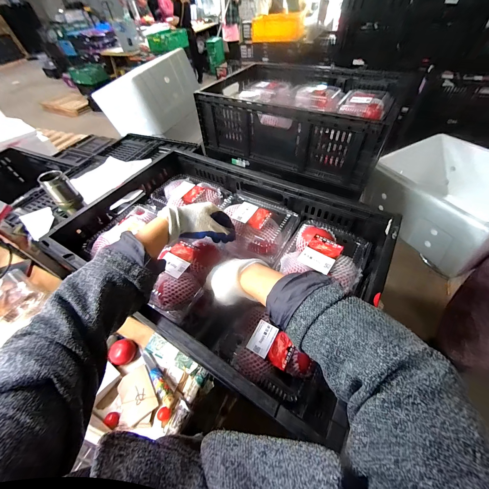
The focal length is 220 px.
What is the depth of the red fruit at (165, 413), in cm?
48.9
